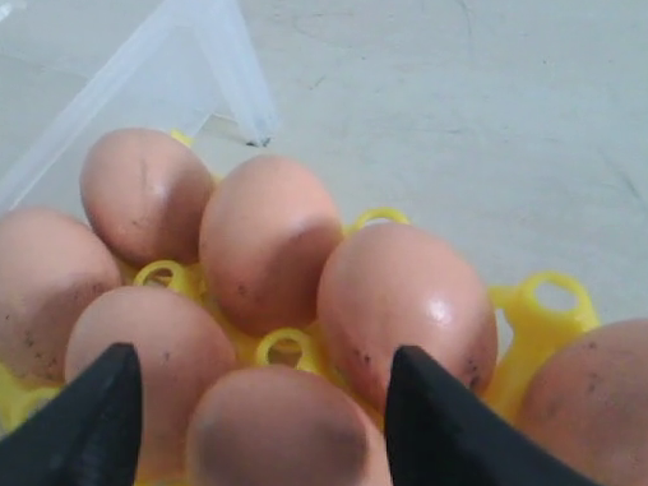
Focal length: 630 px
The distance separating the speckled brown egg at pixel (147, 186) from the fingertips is 9 centimeters.
